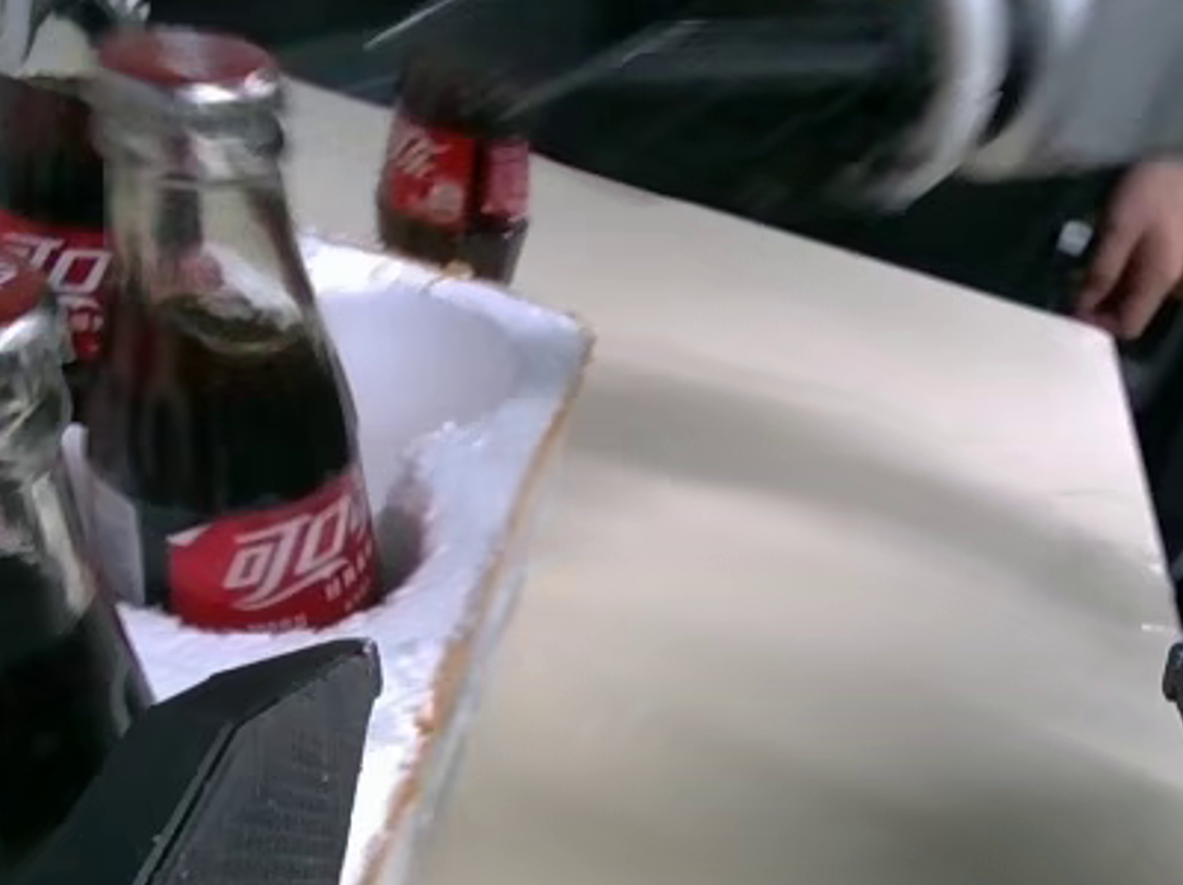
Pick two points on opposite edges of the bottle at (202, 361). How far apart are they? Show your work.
Actual span ≈ 10.1 cm
Opposite edges: (152, 31), (244, 629)
Apparent span = √((244 − 152)² + (629 − 31)²) = 605 px
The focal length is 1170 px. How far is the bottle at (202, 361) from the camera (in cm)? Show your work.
Depth = focal length × actual span ÷ apparent span = 1170 × 10.1 ÷ 605 = 19.5 cm
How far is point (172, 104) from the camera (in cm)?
17.6
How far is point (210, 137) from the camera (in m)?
0.178
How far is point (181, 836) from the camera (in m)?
0.065
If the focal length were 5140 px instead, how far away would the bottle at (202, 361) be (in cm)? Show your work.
Depth = focal length × actual span ÷ apparent span = 5140 × 10.1 ÷ 605 = 85.8 cm
